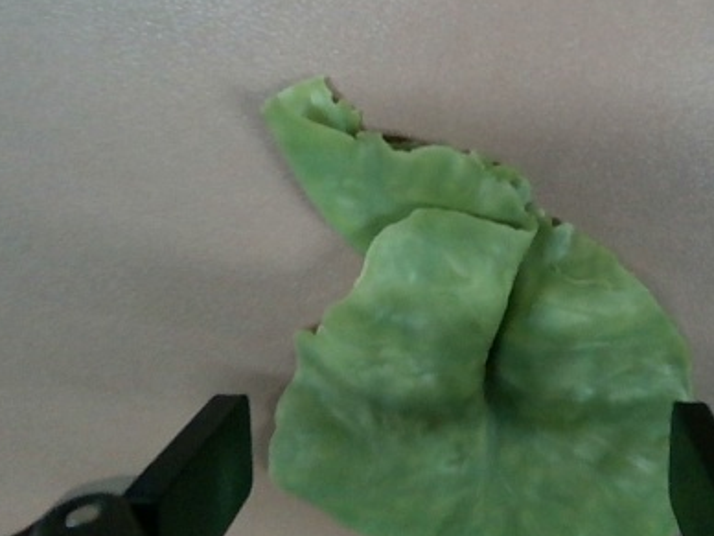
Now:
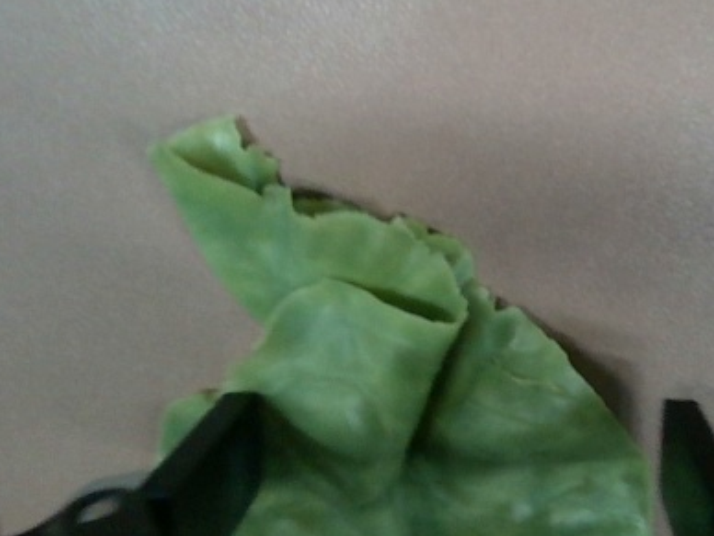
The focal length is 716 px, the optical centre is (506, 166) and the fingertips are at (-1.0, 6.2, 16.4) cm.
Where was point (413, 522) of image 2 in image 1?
[496, 408]
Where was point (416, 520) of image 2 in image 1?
[498, 407]
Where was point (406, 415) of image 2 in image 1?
[491, 317]
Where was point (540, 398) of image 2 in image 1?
[596, 293]
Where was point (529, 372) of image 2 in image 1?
[584, 274]
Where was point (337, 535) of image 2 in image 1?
[435, 423]
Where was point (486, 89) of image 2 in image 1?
[527, 39]
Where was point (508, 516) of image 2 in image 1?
[574, 398]
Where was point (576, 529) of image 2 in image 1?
[631, 404]
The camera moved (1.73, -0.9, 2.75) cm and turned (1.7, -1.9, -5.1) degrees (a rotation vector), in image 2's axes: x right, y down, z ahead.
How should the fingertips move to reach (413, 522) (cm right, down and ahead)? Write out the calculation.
Match in image 1: (496, 408)
Lens distortion: small
Corrected for the turn = (496, 408) rotated by (-1.7, 1.9, 5.1) degrees = (497, 431)
Disparity in y = 431 - 522 = -91 px
Pixels from centre = 431 - 166 = 265 px
Depth = (focal length * move down - pixels from centre * move ahead) / disparity = (716 * (-0.9) - 265 * 2.75) / (-91) = (-644.4 - 728.75) / (-91) = -1373.15 / (-91) = 15.1 cm
Right of the camera = (x - centre x) * depth / focal length = (413 - 506) * 15.1 / 716 = -2.0 cm
Down from the camera = (y - centre y) * depth / focal length = (522 - 166) * 15.1 / 716 = 7.5 cm
From the fingertips = (right, down, depth) - fingertips = (-2.0, 7.5, 15.1) - (-1.0, 6.2, 16.4) = (-1.0, 1.3, -1.3) cm
Would closing now pinch that exact spot? maybe
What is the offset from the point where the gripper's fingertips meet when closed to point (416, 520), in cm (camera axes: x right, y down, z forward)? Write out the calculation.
Match in image 1: (498, 407)
Lens distortion: small
Corrected for the turn = (498, 407) rotated by (-1.7, 1.9, 5.1) degrees = (499, 430)
Disparity in y = 430 - 520 = -90 px
Pixels from centre = 430 - 166 = 264 px
Depth = (focal length * move down - pixels from centre * move ahead) / disparity = (716 * (-0.9) - 264 * 2.75) / (-90) = (-644.4 - 726) / (-90) = -1370.4 / (-90) = 15.2 cm
Right of the camera = (x - centre x) * depth / focal length = (416 - 506) * 15.2 / 716 = -1.9 cm
Down from the camera = (y - centre y) * depth / focal length = (520 - 166) * 15.2 / 716 = 7.5 cm
From the fingertips = (right, down, depth) - fingertips = (-1.9, 7.5, 15.2) - (-1.0, 6.2, 16.4) = (-0.9, 1.3, -1.2) cm
Would closing now pinch that exact spot? maybe
